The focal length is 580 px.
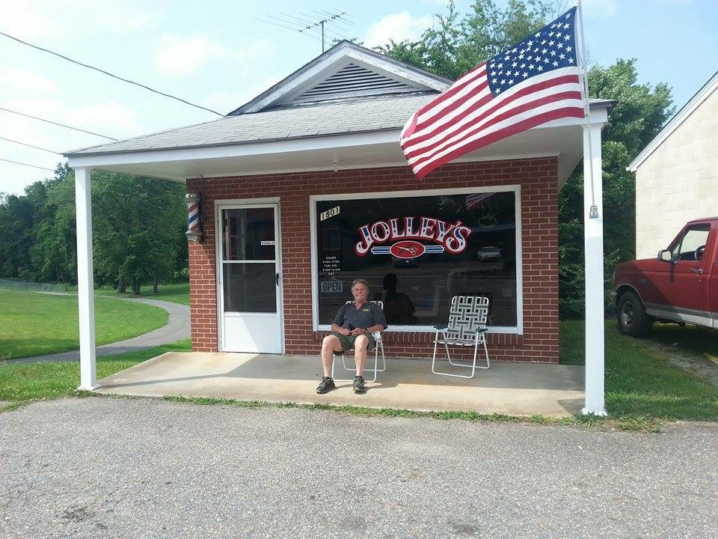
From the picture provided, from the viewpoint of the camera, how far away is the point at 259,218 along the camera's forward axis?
8.30 meters

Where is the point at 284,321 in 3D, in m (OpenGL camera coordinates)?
(-1.05, -0.73, -8.19)

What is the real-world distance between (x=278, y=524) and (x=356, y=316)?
3335mm

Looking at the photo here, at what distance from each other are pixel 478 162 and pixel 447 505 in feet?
16.0

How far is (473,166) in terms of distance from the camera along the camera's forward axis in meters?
7.47

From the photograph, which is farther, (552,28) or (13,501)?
(552,28)

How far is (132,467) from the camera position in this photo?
4.31 metres

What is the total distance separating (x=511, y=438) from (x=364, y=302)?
2.50m

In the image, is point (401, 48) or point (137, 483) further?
point (401, 48)

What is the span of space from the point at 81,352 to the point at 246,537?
166 inches

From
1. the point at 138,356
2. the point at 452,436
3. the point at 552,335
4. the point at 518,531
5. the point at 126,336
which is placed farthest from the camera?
the point at 126,336

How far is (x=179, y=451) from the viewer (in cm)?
464

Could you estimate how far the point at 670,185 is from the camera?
1427 cm

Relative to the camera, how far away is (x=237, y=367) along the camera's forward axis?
295 inches

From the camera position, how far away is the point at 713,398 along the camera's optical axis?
5805 mm

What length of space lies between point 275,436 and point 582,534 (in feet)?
8.46

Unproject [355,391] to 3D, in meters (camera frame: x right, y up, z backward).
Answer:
(-0.04, -1.30, -6.14)

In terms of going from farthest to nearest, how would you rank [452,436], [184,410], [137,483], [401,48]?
[401,48], [184,410], [452,436], [137,483]

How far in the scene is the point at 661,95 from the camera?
26.8m

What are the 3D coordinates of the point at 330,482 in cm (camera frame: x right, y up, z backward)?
(-19, -146, -396)

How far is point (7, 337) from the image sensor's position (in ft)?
58.1

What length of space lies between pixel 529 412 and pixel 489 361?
7.08ft
